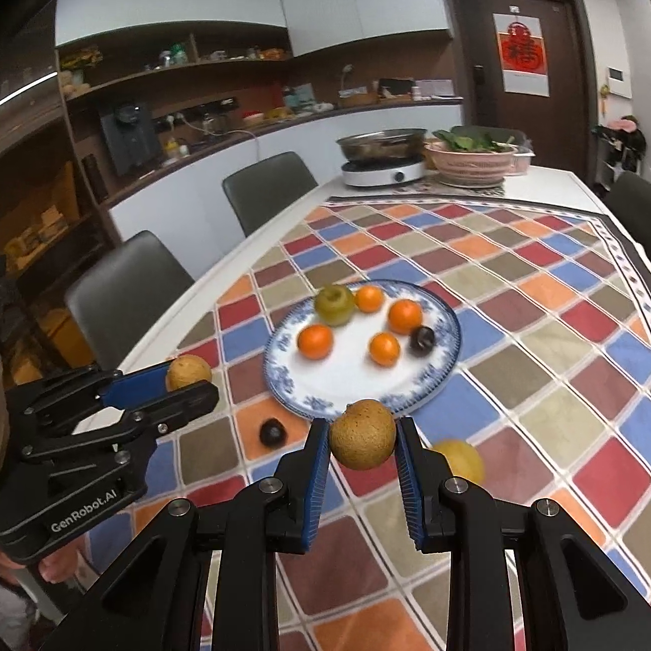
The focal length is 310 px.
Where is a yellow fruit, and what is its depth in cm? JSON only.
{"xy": [364, 434], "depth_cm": 10.8}
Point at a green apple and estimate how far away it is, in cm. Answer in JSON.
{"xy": [333, 304], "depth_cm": 34.2}
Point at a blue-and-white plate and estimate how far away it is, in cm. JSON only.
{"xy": [313, 388], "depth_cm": 30.1}
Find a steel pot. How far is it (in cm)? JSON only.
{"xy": [392, 144], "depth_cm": 64.5}
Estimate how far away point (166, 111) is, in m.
0.996
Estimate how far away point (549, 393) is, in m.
0.253
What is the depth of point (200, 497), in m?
0.233
